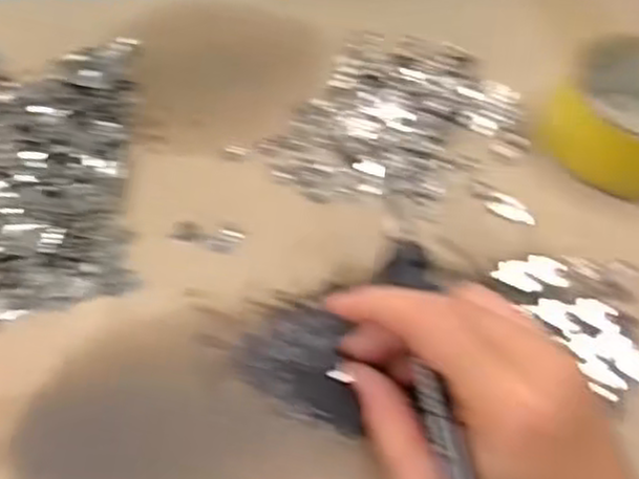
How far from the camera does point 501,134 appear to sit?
48.9 centimetres

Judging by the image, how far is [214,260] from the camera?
41.9cm

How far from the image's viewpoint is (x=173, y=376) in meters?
0.387

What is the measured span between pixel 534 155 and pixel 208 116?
0.197m

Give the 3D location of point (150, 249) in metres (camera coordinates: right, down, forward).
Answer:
(-0.095, 0.006, 0.415)

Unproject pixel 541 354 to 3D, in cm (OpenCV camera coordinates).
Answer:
(8.3, 4.2, 32.6)

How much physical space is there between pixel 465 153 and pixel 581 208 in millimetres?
68

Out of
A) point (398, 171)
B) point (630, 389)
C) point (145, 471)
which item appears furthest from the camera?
point (398, 171)

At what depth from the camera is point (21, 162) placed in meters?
0.410

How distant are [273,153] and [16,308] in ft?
0.583

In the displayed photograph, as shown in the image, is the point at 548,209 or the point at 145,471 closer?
the point at 145,471

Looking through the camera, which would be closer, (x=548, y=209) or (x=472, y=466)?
(x=472, y=466)

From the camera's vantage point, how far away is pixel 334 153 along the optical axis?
0.465m

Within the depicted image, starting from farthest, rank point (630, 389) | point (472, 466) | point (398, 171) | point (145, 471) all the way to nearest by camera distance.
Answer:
1. point (398, 171)
2. point (630, 389)
3. point (145, 471)
4. point (472, 466)

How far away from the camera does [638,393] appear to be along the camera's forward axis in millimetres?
417

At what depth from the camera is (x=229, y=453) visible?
0.378 metres

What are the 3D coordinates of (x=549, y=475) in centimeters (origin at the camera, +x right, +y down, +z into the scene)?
(8.0, 8.5, 31.7)

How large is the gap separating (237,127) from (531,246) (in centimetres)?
17.9

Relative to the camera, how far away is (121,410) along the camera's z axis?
14.81 inches

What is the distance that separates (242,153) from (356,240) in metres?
0.087

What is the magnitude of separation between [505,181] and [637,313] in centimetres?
9.4

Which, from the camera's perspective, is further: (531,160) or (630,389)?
(531,160)

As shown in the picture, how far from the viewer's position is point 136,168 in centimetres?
43.8
